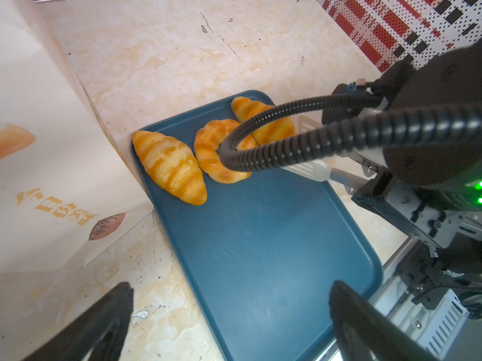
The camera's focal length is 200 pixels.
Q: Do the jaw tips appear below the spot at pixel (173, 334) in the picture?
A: no
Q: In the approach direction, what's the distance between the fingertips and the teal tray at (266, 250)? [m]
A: 0.162
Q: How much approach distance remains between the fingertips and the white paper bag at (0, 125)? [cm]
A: 2.3
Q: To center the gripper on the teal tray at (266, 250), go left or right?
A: right
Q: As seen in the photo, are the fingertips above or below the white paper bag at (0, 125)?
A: below
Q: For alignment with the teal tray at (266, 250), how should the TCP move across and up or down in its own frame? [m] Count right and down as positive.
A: [0.054, 0.136]
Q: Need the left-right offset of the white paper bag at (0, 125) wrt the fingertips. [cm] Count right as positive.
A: -9.3
